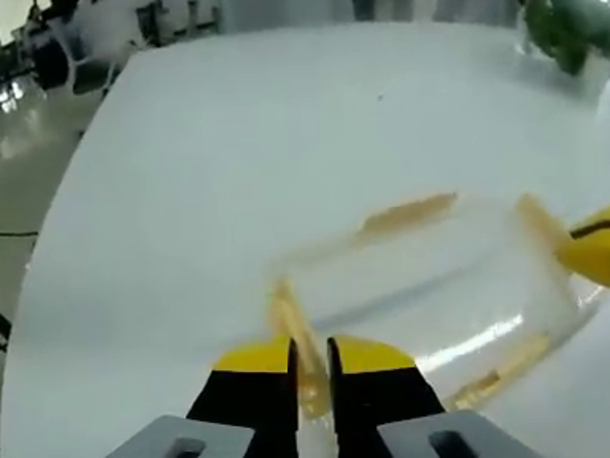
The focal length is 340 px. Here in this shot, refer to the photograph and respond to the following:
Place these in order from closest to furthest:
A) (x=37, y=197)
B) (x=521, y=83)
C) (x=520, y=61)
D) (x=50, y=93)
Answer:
(x=521, y=83) → (x=520, y=61) → (x=37, y=197) → (x=50, y=93)

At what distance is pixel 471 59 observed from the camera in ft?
2.43

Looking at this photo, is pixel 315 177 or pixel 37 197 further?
pixel 37 197

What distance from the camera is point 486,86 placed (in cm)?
59.6

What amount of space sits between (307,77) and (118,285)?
542 millimetres

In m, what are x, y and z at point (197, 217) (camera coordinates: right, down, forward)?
(-0.117, -0.011, 0.357)

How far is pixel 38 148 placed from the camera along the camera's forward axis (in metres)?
2.14

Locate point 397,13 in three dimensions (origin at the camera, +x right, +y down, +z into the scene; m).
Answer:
(0.906, -2.043, 2.680)

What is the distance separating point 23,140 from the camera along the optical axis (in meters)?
2.28

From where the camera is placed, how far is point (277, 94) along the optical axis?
0.58 metres

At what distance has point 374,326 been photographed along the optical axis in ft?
0.80

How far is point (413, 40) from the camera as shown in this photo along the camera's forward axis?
2.861 feet

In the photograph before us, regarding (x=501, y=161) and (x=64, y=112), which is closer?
(x=501, y=161)

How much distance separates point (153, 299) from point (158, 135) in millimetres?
325

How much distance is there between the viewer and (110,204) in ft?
1.25

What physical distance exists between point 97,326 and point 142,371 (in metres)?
0.07

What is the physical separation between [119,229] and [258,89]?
39.4 cm

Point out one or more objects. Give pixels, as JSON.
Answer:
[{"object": "clear container", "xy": [428, 280]}, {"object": "yellow latch", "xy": [288, 320]}]
